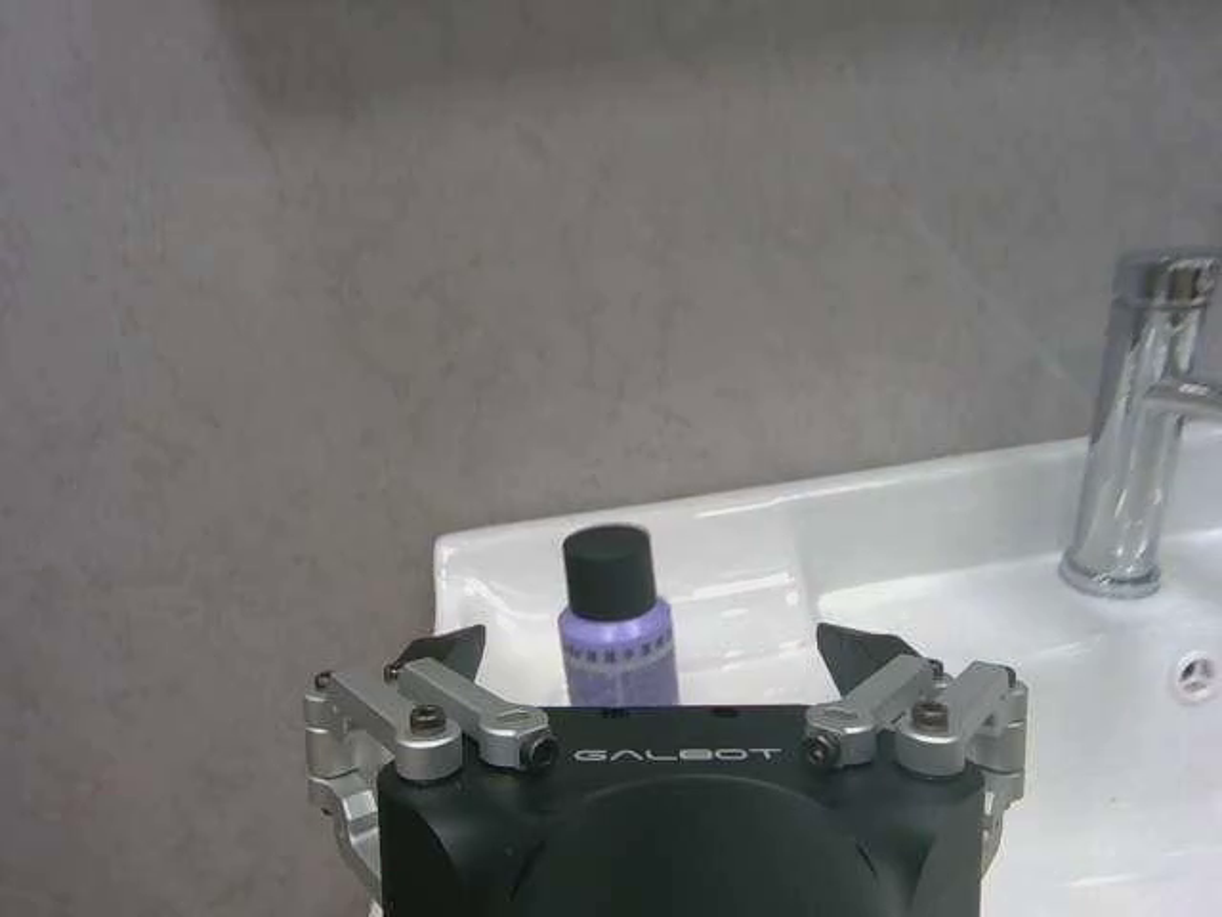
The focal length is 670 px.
(1) How wide is the black cap from the gripper's point of view? I need it in metres. A rough figure will do.
Solution: 0.03m
(2) how far the black cap from the chrome faucet
I need it in metres. A rough figure will do.
Solution: 0.31m
(3) Camera-to-white washbasin range? I need it in metres. A rough figure will do.
Solution: 0.39m
(4) What's the camera depth reading for the black cap? I need it in metres. A rough figure will do.
Solution: 0.25m
